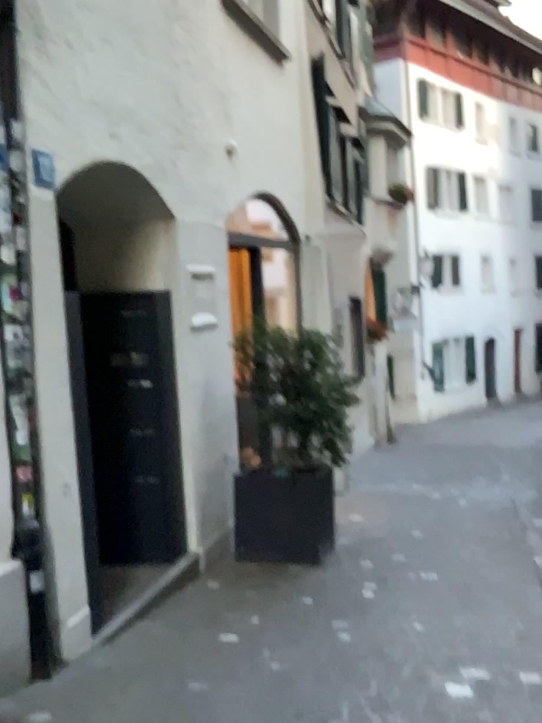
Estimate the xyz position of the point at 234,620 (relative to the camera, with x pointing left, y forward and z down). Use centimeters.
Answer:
(19, 492, 136)

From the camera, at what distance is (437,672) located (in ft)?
13.4

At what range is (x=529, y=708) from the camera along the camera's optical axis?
3.65 meters

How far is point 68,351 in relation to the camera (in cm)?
444

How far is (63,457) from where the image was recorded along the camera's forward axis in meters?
4.32

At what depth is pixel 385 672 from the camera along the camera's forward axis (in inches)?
161

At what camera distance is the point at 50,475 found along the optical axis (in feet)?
13.9

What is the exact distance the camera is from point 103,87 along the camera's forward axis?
4894 millimetres

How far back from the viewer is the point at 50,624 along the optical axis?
413 centimetres

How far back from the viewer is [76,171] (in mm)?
4542
